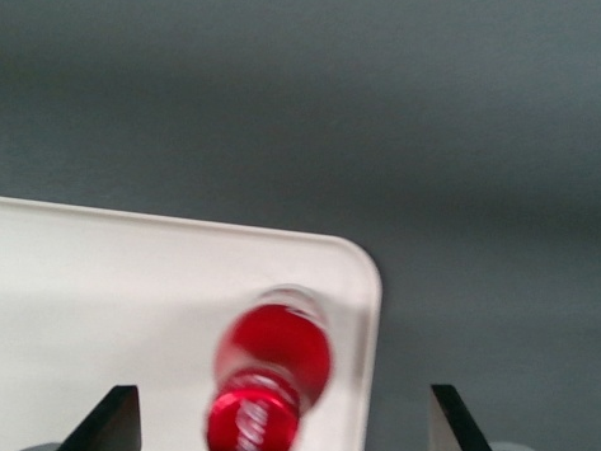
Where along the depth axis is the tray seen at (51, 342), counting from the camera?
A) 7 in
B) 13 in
B) 13 in
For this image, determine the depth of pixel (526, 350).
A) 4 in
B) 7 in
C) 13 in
C) 13 in
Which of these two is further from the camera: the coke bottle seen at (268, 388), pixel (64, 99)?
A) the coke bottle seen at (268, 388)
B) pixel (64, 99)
B) pixel (64, 99)
